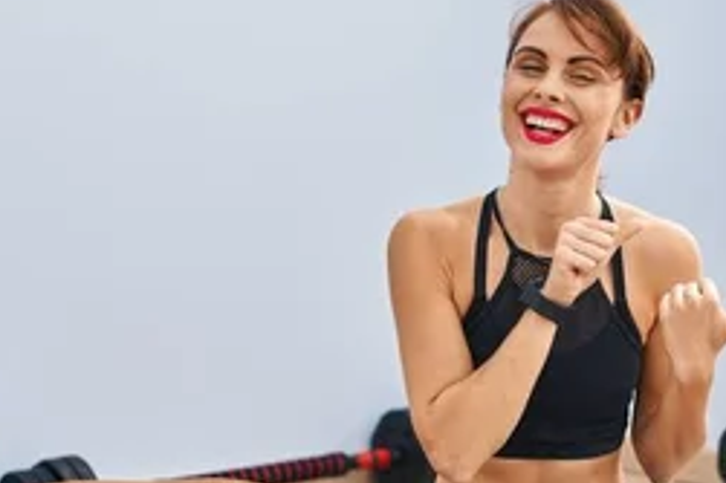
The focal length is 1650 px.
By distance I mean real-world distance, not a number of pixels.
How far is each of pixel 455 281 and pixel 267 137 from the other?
1.29 metres

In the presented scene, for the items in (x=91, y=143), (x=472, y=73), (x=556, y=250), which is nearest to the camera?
(x=556, y=250)

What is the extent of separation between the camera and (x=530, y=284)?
2.12m

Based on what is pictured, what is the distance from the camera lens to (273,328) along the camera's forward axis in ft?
11.2

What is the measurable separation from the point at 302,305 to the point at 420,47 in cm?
62

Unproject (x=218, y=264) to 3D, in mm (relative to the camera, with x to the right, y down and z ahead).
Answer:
(-287, 47, 3310)

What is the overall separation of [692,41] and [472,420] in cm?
185

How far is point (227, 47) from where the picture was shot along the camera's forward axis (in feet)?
10.8

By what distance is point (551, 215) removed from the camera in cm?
215

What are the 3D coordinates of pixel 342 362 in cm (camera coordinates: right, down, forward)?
(-4, 26, 351)

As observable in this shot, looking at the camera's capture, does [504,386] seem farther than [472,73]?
No

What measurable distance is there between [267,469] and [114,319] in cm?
43

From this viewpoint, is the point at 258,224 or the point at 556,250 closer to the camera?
the point at 556,250

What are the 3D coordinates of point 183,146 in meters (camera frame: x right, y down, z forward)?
(-0.35, -0.18, 3.25)

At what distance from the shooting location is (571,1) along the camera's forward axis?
6.93ft

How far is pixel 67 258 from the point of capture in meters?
3.11

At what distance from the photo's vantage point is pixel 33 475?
2914 mm

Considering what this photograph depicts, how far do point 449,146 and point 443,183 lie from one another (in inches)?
3.3

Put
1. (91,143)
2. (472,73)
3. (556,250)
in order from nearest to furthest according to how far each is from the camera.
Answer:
(556,250), (91,143), (472,73)

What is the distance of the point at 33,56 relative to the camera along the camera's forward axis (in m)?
3.04

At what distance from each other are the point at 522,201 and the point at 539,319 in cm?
21

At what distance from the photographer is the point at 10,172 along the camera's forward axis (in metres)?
3.03

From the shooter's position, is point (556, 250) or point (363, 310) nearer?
point (556, 250)
